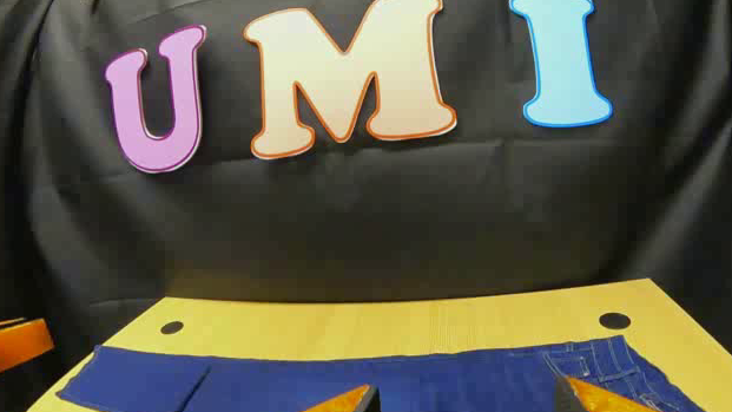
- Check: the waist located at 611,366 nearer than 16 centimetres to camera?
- No.
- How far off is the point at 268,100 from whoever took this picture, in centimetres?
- About 55.0 centimetres.
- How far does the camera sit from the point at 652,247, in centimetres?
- About 52.1 centimetres.
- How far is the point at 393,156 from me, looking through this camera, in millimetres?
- About 548 millimetres.
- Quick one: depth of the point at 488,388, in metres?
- About 0.355 metres.
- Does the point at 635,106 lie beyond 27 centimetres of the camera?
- Yes.
